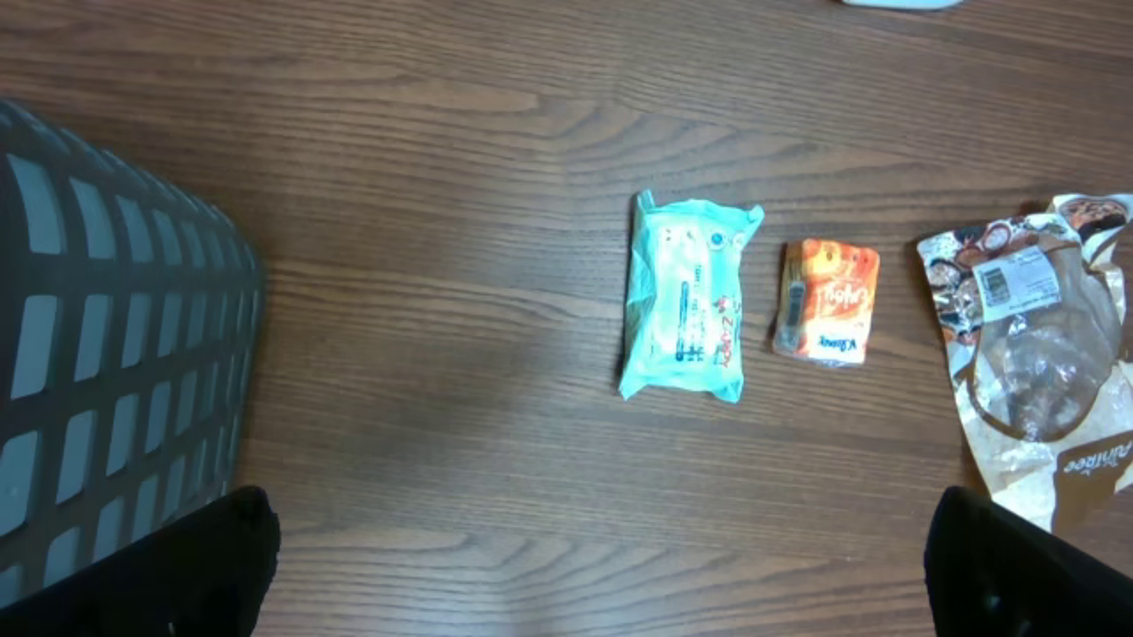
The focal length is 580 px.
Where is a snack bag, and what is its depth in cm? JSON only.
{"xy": [827, 292], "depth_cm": 35.4}
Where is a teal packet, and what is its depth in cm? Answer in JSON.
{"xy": [694, 232], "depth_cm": 35.3}
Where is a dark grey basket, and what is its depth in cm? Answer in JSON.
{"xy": [131, 283], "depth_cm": 17.9}
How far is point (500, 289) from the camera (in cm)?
36.6
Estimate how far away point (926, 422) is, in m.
0.404
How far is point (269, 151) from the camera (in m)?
0.346
